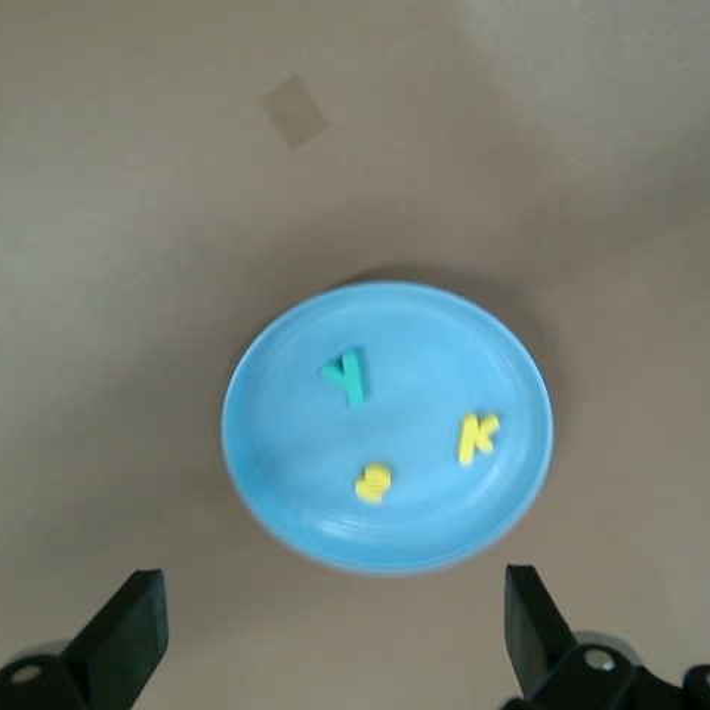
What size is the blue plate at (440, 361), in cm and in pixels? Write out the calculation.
True span: about 19.7 cm
Edge pixels: (222, 428), (552, 428)
Apparent span = 552 - 222 = 330 px
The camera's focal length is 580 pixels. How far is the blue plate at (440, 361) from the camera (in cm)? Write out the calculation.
Distance from the camera = focal length * true span / apparent span = 580 * 19.7 / 330 = 34.6 cm
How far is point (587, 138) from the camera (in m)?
0.298
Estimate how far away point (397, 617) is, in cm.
42.9
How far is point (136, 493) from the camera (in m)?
0.392
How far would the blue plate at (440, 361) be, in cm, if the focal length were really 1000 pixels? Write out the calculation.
Distance from the camera = focal length * true span / apparent span = 1000 * 19.7 / 330 = 59.7 cm
